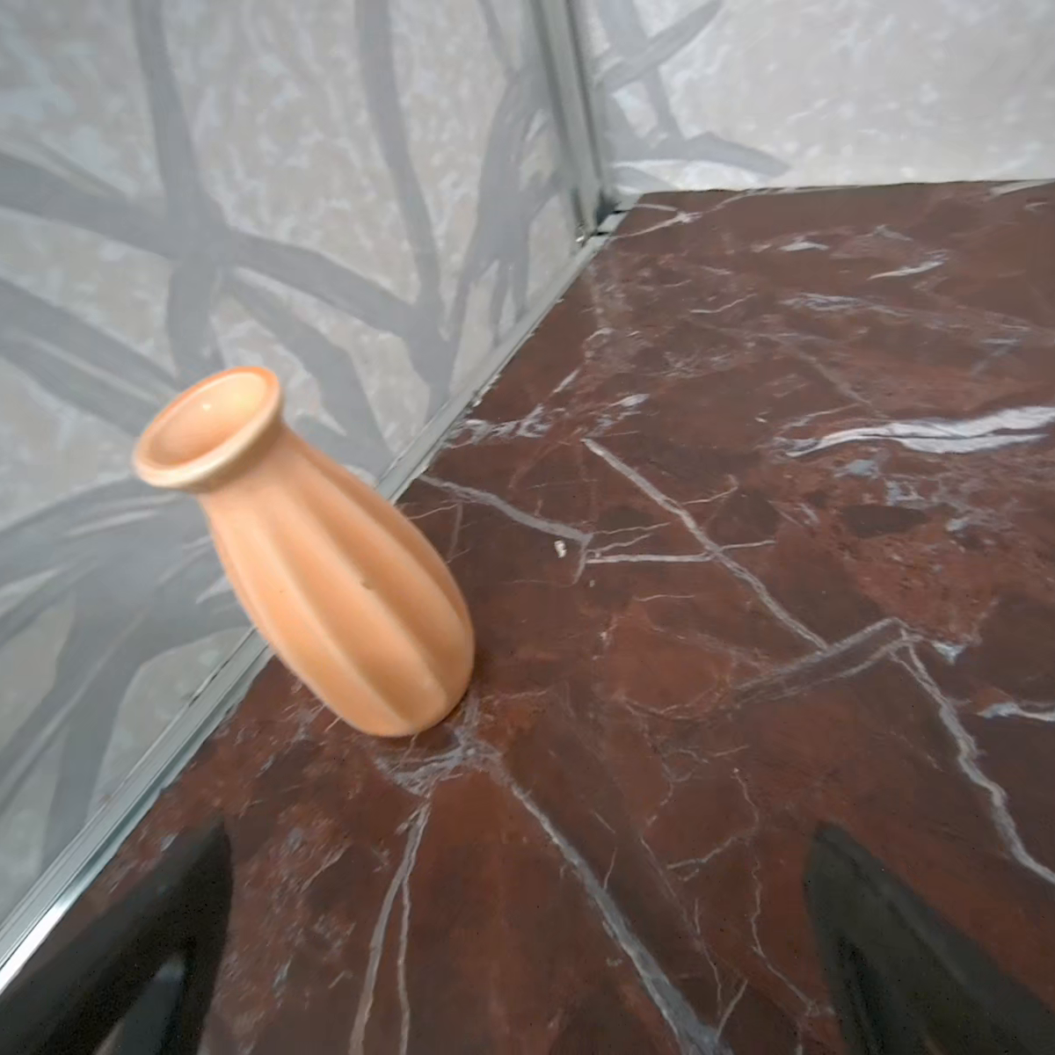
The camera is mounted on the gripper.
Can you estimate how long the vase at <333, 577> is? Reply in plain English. I'd say 12 cm.
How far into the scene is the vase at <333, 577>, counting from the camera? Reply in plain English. Somewhere near 16 cm.
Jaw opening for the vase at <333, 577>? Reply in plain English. About 5 cm across.
